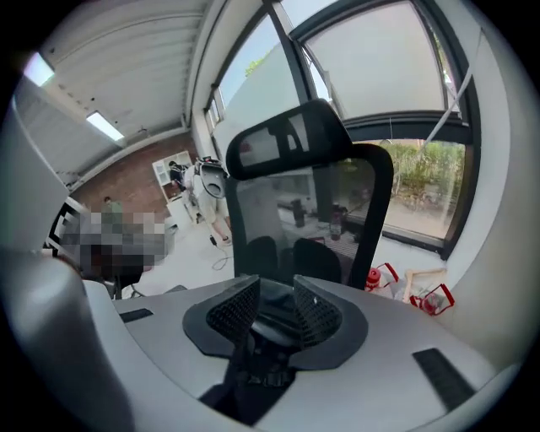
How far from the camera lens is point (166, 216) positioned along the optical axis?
2.925 metres

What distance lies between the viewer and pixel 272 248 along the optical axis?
0.375 m

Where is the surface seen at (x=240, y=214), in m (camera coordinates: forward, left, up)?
(0.447, 0.126, -0.001)

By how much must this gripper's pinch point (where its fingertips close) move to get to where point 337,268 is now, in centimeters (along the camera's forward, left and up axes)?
(17.2, -16.1, -8.0)

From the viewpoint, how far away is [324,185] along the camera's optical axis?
11.35 inches

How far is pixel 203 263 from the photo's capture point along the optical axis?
154.7cm

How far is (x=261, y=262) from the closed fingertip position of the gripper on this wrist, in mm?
303

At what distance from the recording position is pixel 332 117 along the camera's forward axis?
0.663 feet

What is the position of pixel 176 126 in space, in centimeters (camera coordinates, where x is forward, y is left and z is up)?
(257.8, 272.7, 243.2)

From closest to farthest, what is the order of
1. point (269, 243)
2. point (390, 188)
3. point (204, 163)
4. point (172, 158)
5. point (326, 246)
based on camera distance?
point (390, 188) < point (326, 246) < point (269, 243) < point (204, 163) < point (172, 158)

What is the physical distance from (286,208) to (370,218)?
8.27 inches

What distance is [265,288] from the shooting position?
362 mm

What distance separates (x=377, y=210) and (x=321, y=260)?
0.177 meters

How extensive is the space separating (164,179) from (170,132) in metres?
1.286

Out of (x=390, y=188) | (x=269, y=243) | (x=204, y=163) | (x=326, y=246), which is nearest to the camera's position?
(x=390, y=188)

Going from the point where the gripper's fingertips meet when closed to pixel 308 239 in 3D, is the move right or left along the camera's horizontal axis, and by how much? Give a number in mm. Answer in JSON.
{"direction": "right", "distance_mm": 94}

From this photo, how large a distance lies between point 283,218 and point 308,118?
259mm

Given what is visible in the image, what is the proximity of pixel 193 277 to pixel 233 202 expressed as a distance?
1.527 m

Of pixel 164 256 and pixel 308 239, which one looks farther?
pixel 164 256

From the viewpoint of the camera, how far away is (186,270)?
1.504 m

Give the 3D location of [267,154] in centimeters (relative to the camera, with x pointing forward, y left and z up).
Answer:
(34.1, 2.2, 17.0)

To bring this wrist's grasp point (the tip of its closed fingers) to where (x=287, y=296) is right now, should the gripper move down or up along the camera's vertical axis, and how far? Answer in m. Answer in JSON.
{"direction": "down", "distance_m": 0.179}

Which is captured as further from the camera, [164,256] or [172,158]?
[172,158]

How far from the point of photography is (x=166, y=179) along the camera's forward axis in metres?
2.738

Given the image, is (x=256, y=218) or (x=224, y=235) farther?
(x=224, y=235)

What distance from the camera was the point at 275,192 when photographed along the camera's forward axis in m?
0.362

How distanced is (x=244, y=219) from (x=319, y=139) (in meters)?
0.333
